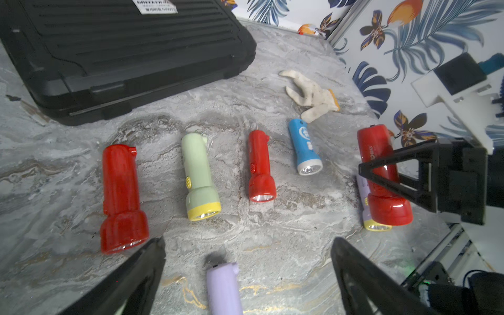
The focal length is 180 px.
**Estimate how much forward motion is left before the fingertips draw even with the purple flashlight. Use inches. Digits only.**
2.2

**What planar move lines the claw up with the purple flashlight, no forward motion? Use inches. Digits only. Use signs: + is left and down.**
1.2, 5.6

